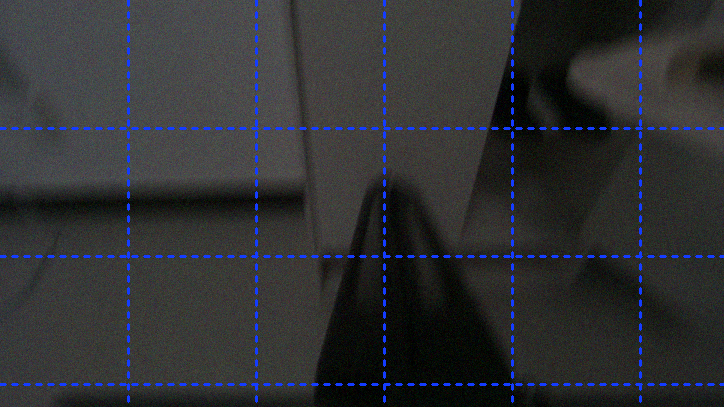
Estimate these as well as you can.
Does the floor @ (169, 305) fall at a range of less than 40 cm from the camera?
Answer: no
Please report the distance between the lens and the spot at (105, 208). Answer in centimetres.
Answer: 96.4 cm
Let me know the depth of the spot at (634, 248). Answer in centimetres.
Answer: 63.9 cm
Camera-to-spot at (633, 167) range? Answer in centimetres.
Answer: 59.4 cm
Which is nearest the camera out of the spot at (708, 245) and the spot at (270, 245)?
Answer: the spot at (708, 245)
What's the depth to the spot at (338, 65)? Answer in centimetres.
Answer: 46.1 cm
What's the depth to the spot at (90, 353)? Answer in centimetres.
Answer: 70.9 cm
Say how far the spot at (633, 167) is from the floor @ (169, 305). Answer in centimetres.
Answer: 91.9 cm
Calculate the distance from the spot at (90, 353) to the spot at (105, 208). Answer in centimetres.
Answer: 40.8 cm
